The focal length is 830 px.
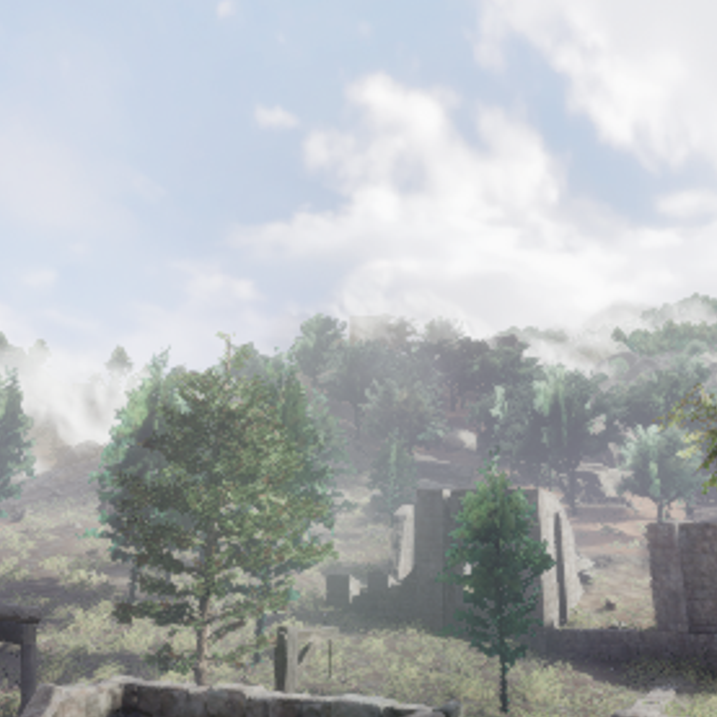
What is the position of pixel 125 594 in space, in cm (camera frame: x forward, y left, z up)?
(4689, 1202, -1192)

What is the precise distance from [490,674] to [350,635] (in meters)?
7.03

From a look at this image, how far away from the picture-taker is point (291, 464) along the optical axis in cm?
2534

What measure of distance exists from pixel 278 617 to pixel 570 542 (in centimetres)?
1721

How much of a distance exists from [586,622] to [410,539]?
39.6ft

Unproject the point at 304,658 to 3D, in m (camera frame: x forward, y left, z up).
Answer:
(16.31, 0.92, -5.31)

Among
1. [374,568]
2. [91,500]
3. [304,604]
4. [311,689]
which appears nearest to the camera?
[311,689]

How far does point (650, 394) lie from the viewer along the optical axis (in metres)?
79.2

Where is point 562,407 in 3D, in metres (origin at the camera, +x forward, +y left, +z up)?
(79.22, -19.54, -4.29)

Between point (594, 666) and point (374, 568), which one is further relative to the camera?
point (374, 568)

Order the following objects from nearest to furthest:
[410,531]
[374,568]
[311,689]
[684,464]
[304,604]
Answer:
[311,689], [304,604], [410,531], [374,568], [684,464]

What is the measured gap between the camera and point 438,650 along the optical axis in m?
36.0

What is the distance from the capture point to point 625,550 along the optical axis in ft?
192

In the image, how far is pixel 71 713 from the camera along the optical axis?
13283 mm

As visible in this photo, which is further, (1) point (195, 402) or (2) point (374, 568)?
(2) point (374, 568)

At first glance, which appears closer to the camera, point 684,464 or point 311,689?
point 311,689

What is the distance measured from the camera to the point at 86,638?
125ft

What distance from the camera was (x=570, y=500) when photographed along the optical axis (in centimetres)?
7767

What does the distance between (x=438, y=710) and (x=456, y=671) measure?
2359cm

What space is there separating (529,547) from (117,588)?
89.6 feet

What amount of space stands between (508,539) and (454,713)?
18847 mm

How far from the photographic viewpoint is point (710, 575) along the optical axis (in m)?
36.9

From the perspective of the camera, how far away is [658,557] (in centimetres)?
3768
